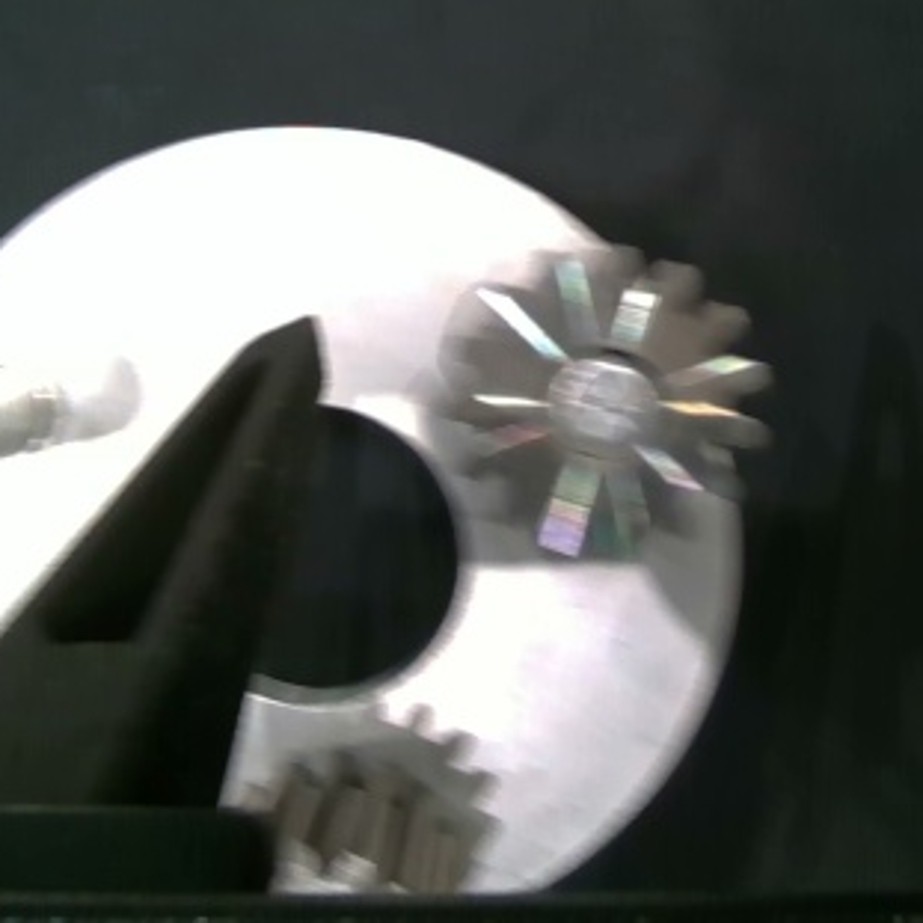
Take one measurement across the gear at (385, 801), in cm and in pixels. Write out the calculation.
Actual size ≈ 3.8 cm
Edges: (247, 801), (476, 801)
Apparent size = 476 - 247 = 229 px
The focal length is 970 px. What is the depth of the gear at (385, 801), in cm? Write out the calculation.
Distance = focal length * actual size / apparent size = 970 * 3.8 / 229 = 16.1 cm
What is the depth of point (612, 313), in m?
0.13
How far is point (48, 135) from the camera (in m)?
0.15
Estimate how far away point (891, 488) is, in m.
0.17
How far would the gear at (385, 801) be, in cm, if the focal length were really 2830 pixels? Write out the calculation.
Distance = focal length * actual size / apparent size = 2830 * 3.8 / 229 = 47.0 cm
